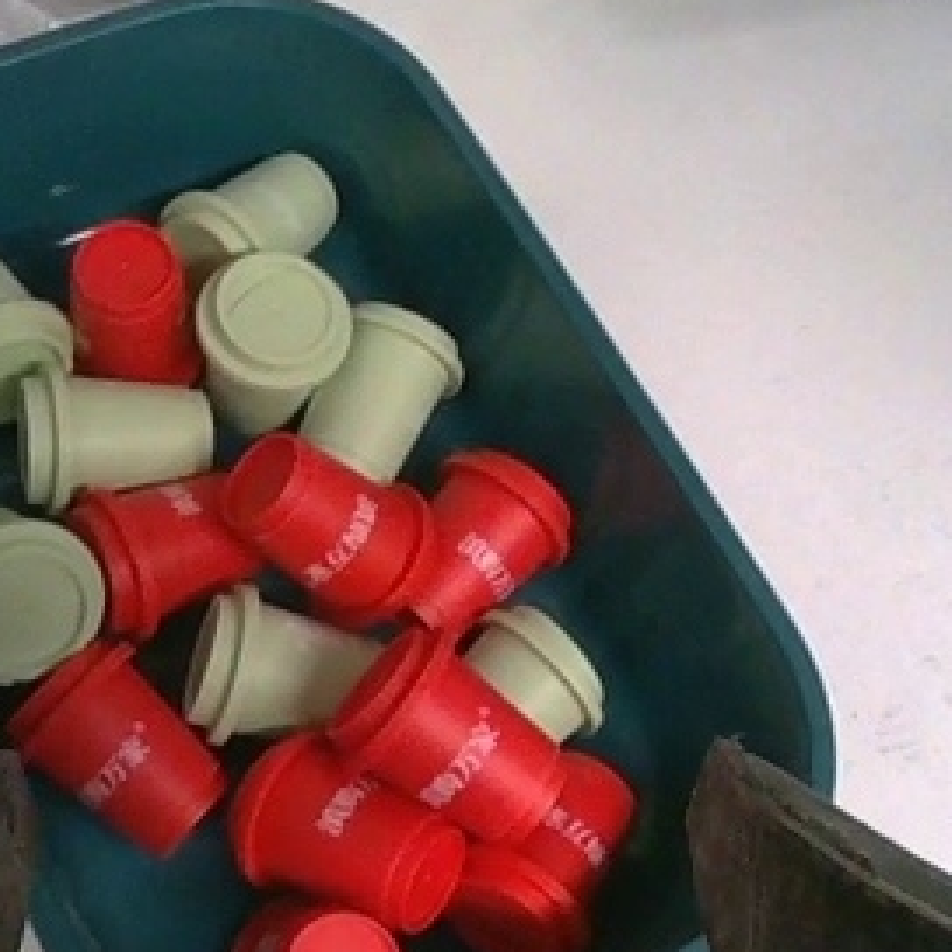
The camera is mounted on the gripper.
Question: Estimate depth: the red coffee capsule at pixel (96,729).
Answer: ~29.0 cm.

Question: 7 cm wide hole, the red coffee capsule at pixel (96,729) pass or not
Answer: Yes.

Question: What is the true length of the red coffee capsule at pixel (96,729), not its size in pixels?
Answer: ~4.3 cm.

